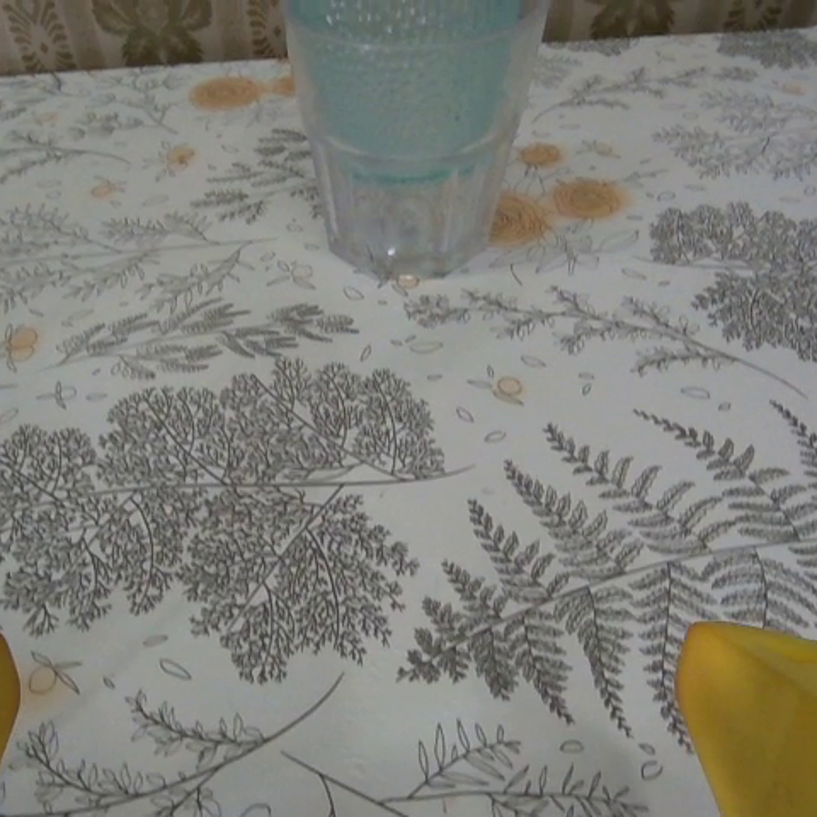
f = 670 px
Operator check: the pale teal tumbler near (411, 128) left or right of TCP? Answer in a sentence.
To grasp the pale teal tumbler near (411, 128), the jaws have to slide right.
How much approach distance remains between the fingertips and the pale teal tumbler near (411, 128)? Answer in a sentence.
Moving straight along its axis, the tool tip reaches the level of the pale teal tumbler near (411, 128) after 15.2 centimetres.
